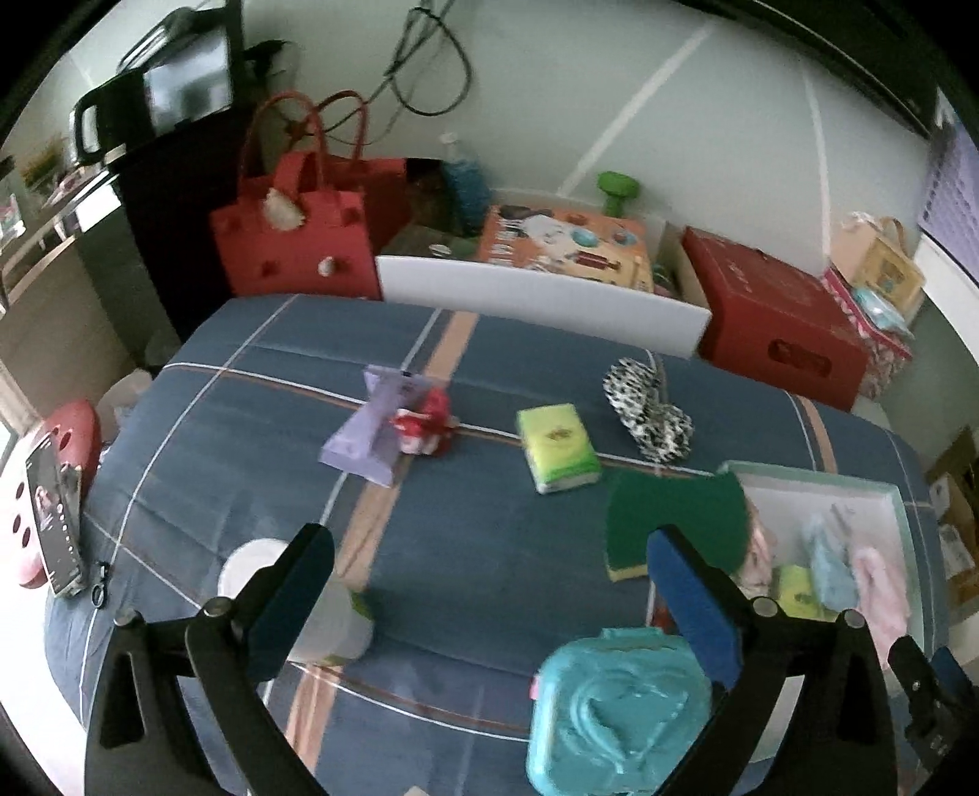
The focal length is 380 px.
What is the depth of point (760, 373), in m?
0.438
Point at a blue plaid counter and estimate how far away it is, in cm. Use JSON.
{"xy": [490, 539], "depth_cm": 24.8}
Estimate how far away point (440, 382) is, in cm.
33.5
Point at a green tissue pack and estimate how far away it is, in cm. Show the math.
Position in the image: (558, 447)
Endpoints: (546, 406), (571, 489)
Size in the image = sqrt((571 - 546)^2 + (489 - 406)^2) = 87 px
Actual size: about 6.7 cm
Depth = focal length * actual size / size in the image = 380 * 6.7 / 87 = 29.3 cm
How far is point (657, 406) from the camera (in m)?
0.298
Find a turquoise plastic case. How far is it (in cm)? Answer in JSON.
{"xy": [618, 711], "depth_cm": 11.4}
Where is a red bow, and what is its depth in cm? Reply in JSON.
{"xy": [437, 419], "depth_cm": 27.5}
